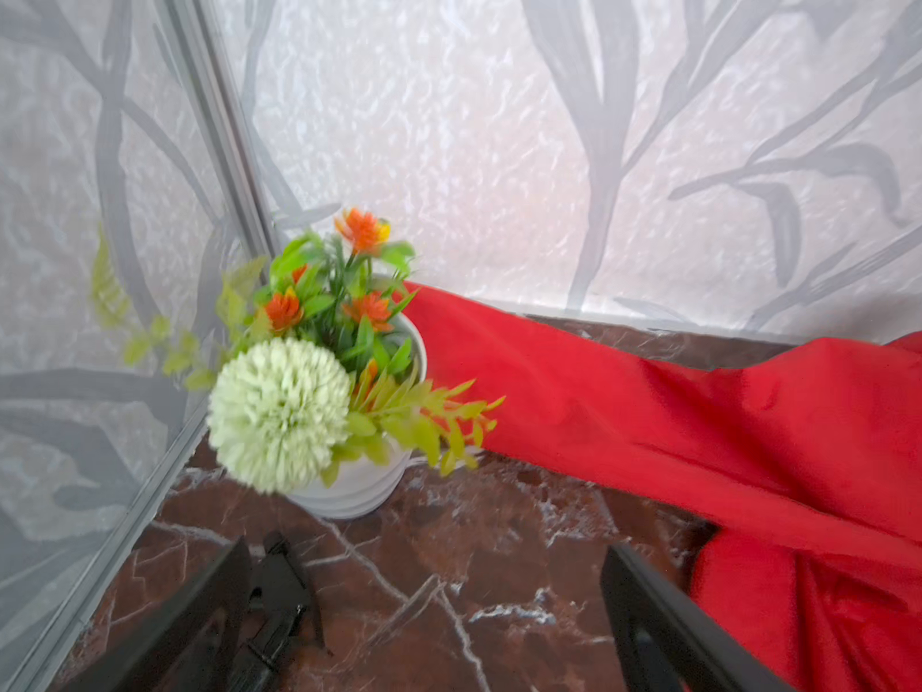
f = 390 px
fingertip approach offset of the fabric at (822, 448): 13.7 cm
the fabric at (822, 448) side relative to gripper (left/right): Right
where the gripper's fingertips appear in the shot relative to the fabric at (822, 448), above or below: Below
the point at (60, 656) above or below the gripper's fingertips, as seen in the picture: Below
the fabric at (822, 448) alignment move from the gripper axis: 26.5 cm right and 8.5 cm down
